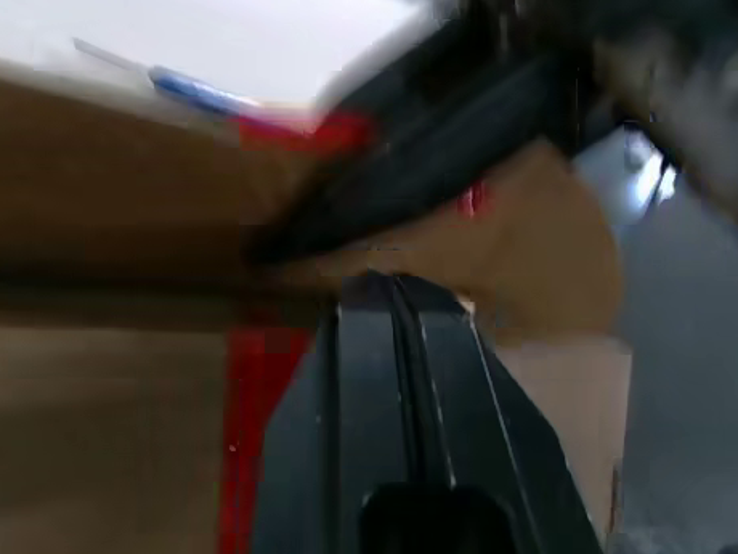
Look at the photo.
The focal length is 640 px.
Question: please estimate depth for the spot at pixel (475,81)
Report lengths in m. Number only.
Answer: 0.117

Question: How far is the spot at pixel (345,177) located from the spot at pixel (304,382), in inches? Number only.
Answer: 2.3

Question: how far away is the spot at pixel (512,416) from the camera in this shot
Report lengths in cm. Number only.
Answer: 6.6

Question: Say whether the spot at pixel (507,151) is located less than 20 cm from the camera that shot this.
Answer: Yes.

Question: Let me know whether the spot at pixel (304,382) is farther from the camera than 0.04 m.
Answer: Yes.

